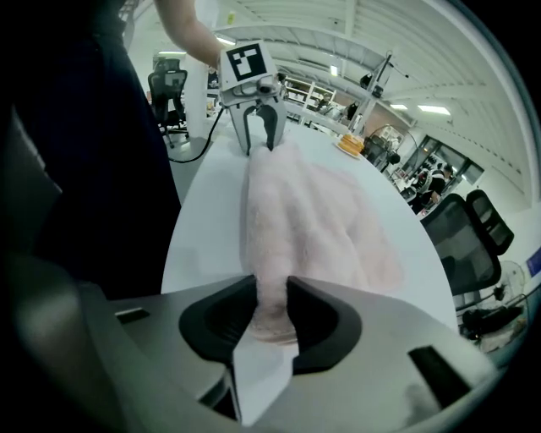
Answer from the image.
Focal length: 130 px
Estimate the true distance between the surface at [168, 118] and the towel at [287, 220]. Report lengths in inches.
84.8

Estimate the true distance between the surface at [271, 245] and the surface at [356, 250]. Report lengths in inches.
4.6

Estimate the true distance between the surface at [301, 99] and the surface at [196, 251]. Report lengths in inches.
240.8

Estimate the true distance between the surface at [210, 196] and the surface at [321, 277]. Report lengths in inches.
6.6

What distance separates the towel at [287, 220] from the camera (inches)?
5.6

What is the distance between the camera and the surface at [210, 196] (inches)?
6.6

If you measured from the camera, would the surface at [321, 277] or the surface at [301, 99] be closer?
surface at [321, 277]

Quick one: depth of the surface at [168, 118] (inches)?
46.9

